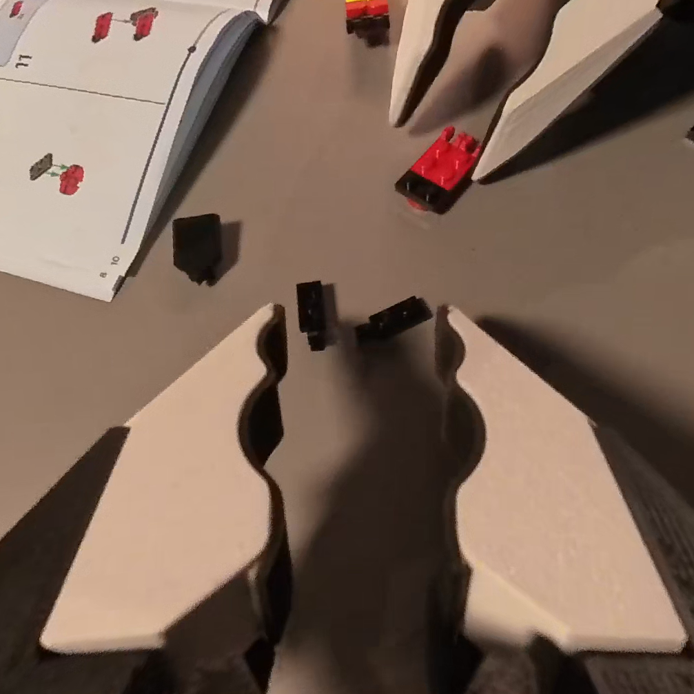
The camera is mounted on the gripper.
**Given pixel (352, 634) and pixel (609, 160), return the one closer to the camera.**
Pixel (352, 634).

**Which has the lower depth value, pixel (139, 619) or pixel (400, 573)?**
Pixel (139, 619).

**Find the depth of pixel (162, 114).**
~20.0 centimeters.

**Check whether the distance from the camera to pixel (479, 278) exceeds 30 centimeters. Write 1 for yes and 0 for no.**
0

**Give me the depth of pixel (486, 572).**
~6.8 centimeters.

**Pixel (162, 114) is how far from pixel (479, 278)?**
~12.4 centimeters.

